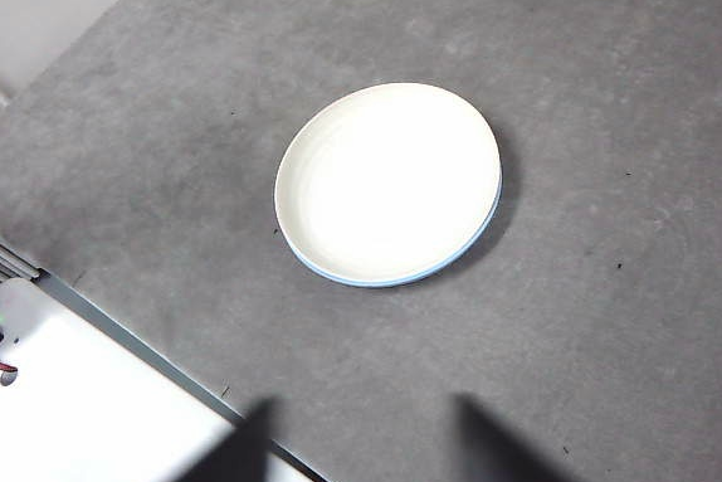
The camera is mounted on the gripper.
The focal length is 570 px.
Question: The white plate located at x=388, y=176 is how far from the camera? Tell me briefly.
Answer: 52.3 cm.

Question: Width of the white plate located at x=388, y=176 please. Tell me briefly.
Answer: Around 20.1 cm, I'd say.

